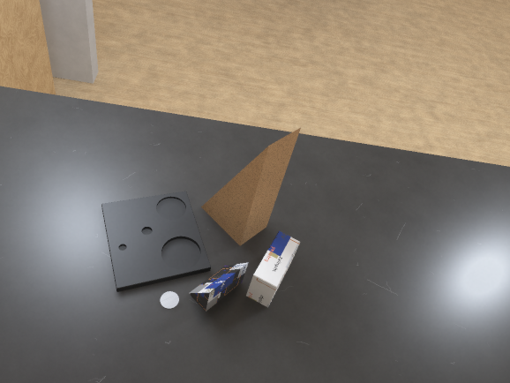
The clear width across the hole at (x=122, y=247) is 0.009 m.
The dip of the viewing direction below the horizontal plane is 49°.
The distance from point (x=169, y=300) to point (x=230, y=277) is 0.079 m.
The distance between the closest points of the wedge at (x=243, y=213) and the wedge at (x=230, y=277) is 0.037 m.
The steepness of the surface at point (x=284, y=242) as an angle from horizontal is 0°.
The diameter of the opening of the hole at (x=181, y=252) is 0.049 m.
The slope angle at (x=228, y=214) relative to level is 90°.
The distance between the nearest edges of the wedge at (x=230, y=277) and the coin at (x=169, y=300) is 0.013 m.
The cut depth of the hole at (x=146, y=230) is 0.005 m.
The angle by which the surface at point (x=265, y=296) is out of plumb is 0°.
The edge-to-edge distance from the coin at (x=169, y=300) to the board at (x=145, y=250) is 0.015 m.
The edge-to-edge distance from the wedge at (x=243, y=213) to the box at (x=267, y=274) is 0.033 m.
